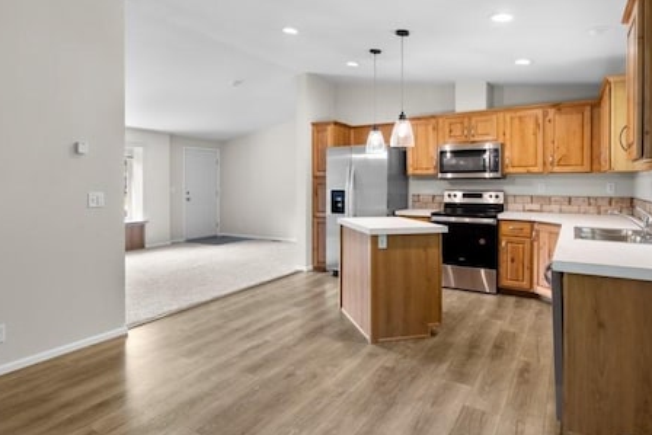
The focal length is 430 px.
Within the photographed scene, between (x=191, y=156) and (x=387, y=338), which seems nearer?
(x=387, y=338)

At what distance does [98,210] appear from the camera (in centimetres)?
332

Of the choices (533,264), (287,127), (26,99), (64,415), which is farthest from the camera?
(287,127)

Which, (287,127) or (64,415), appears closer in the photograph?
(64,415)

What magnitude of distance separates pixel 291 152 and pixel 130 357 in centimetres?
635

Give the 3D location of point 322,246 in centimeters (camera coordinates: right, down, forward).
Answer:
(-5, 39, 604)

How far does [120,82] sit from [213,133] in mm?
5786

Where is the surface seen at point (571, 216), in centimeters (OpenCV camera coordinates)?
(265, -3, 460)

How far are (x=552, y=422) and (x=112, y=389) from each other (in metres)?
2.47

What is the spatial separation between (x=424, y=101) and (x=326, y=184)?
1792mm

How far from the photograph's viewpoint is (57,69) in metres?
2.98

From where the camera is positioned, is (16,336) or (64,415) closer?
(64,415)

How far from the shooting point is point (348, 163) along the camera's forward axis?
18.3 ft

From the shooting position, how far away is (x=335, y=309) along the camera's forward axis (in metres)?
4.24

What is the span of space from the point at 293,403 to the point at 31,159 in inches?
92.8

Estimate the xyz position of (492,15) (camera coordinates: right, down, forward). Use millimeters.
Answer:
(1296, -1578, 3217)

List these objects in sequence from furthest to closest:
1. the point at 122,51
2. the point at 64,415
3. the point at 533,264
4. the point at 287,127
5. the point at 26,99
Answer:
1. the point at 287,127
2. the point at 533,264
3. the point at 122,51
4. the point at 26,99
5. the point at 64,415

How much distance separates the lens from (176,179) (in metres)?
9.06

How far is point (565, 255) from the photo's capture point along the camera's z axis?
2.14 m

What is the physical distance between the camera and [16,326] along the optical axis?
9.52 feet

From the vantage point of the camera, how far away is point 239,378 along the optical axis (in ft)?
9.06

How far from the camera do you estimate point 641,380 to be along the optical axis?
1867 mm

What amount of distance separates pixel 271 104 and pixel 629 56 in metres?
6.13
